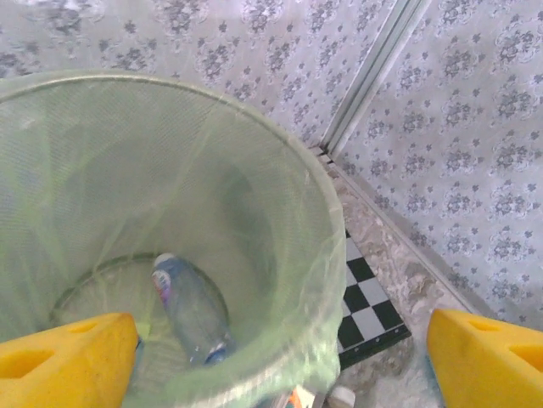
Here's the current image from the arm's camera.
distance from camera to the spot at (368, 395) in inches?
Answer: Roughly 18.0 in
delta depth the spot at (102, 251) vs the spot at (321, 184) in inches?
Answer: Roughly 6.0 in
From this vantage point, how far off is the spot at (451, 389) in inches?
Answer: Roughly 3.2 in
